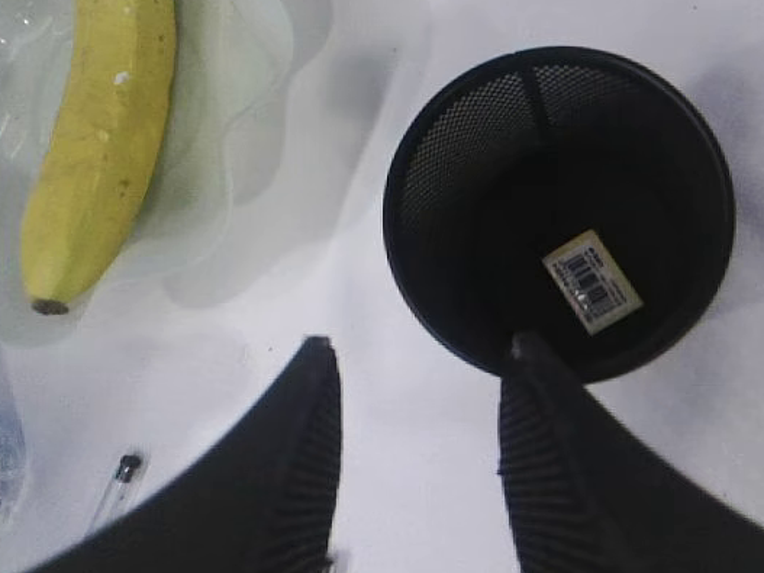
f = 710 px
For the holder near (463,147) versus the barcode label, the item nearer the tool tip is the holder.
